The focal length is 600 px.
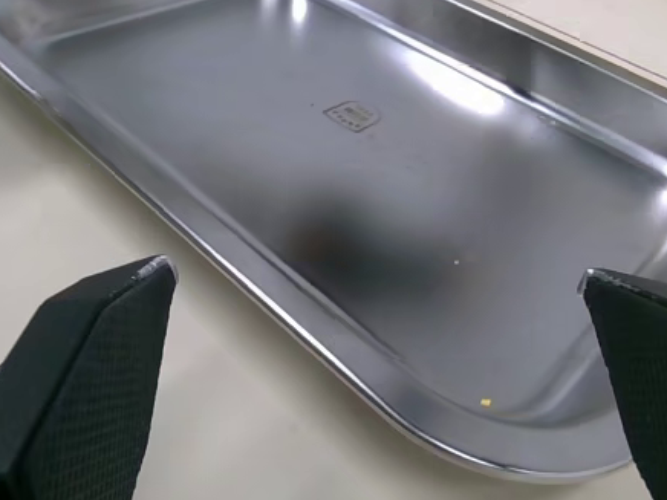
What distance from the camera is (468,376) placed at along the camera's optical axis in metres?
0.167

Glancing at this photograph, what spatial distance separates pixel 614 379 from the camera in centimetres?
9.3

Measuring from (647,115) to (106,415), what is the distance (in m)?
0.253

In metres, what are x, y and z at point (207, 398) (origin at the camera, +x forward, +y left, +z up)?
(0.154, 0.032, -0.038)

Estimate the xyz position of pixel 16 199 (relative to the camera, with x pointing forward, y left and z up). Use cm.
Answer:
(19.7, 10.5, 1.7)

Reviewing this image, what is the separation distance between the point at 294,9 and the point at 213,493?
0.853 ft

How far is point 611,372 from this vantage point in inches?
3.70

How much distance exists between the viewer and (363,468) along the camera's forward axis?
0.479 feet

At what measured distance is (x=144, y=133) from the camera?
0.228m

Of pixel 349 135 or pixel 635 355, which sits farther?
pixel 349 135

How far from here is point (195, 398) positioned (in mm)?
154

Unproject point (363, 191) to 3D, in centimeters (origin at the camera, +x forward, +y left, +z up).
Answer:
(22.1, -1.1, 2.1)

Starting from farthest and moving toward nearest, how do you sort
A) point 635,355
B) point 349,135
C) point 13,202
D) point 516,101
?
point 516,101, point 349,135, point 13,202, point 635,355

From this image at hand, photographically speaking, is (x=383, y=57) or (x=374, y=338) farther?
(x=383, y=57)

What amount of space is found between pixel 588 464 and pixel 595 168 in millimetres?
156

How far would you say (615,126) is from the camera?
26.1 cm

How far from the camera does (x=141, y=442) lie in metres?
0.086

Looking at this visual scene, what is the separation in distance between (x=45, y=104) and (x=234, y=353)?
0.108m

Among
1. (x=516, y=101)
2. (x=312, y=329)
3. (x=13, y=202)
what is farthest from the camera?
(x=516, y=101)

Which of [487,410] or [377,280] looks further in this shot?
[377,280]

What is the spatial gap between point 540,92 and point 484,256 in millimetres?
116

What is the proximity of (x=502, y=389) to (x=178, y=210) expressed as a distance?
103 millimetres

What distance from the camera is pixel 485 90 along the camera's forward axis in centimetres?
28.3
